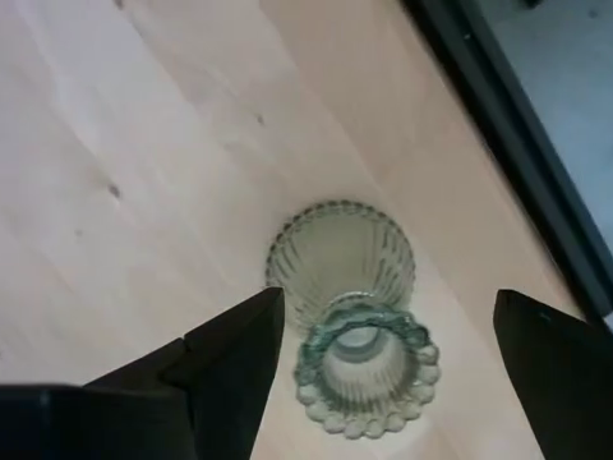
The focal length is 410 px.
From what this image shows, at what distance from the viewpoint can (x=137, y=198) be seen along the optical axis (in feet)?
0.627

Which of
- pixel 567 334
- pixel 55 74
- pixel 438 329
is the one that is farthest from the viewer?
pixel 438 329

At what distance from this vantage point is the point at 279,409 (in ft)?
0.692

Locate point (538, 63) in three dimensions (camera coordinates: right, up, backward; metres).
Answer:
(0.108, 0.078, -0.181)

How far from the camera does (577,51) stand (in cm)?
18.1

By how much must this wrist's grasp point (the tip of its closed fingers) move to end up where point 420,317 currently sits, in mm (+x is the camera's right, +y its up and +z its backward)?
(36, -24, -95)

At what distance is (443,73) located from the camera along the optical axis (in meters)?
0.183

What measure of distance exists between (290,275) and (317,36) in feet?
0.347

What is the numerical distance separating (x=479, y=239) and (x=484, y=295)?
0.030m

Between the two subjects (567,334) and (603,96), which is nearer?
(567,334)

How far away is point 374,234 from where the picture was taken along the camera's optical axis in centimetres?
18.8

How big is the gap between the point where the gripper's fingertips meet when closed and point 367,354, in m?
0.019

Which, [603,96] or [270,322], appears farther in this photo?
[603,96]

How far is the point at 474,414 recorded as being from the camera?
21.3cm

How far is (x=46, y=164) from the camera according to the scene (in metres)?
0.188

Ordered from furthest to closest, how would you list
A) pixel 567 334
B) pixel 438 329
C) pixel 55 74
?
pixel 438 329, pixel 55 74, pixel 567 334

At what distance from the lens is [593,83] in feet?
0.603

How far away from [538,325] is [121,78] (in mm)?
181

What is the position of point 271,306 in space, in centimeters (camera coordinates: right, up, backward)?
(-0.8, -1.7, -9.3)

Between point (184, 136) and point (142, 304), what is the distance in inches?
3.16

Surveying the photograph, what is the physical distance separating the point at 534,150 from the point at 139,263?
19.1cm

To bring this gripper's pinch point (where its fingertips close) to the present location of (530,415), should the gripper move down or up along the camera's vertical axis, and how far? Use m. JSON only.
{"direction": "down", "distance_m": 0.020}

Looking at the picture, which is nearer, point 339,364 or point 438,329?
point 339,364

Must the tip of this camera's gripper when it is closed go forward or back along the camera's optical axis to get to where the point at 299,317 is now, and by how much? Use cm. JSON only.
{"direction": "forward", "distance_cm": 8.4}

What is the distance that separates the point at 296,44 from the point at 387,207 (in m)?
0.083

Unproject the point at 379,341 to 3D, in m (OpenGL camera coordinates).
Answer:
(0.021, -0.032, -0.116)

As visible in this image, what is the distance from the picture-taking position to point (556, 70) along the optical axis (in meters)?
0.182
